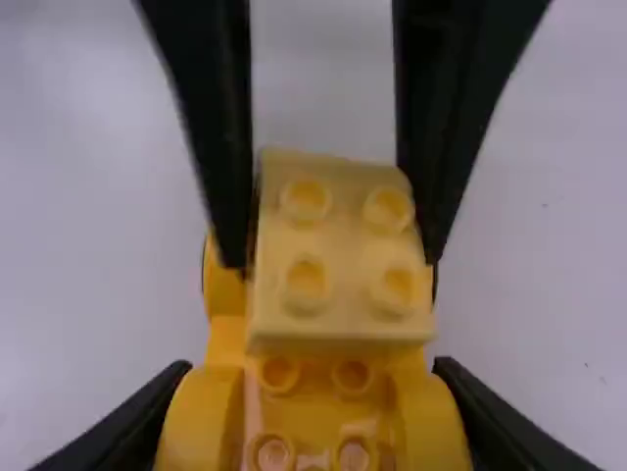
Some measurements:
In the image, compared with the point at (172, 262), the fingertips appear lower.
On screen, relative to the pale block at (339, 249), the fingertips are lower.
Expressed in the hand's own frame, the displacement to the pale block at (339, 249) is 0.2 in to the right, 1.5 in up and 0.0 in back.
